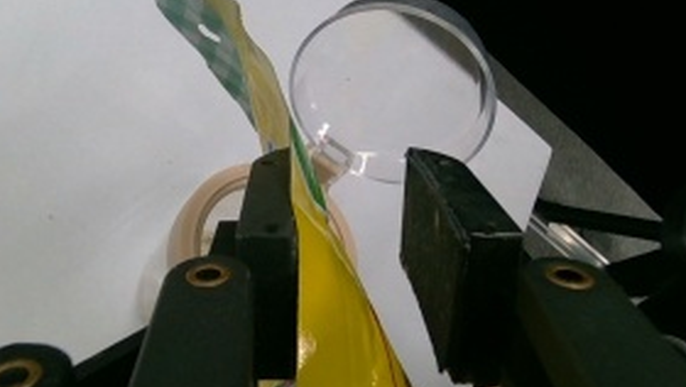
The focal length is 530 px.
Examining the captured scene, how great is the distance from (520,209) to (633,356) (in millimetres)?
389

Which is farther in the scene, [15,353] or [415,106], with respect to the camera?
[415,106]

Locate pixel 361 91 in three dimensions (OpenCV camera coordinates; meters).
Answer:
(0.007, -0.041, 0.217)

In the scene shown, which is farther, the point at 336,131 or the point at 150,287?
the point at 150,287

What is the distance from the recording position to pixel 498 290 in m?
0.08

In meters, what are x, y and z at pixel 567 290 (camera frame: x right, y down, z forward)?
(0.030, 0.013, 0.075)

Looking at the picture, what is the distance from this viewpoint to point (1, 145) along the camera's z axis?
263 millimetres

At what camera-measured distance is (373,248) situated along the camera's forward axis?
35.4 cm

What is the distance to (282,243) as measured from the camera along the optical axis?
0.262ft

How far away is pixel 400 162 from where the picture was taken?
0.747ft

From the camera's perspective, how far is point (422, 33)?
0.19m

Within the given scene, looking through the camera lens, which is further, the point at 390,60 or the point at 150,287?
the point at 150,287

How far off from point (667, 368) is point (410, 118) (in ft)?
0.54

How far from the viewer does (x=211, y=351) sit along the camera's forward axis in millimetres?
60

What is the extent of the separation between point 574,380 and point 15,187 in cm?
27.8

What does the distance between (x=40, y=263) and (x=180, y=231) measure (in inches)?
4.03

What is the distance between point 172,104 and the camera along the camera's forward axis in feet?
1.05
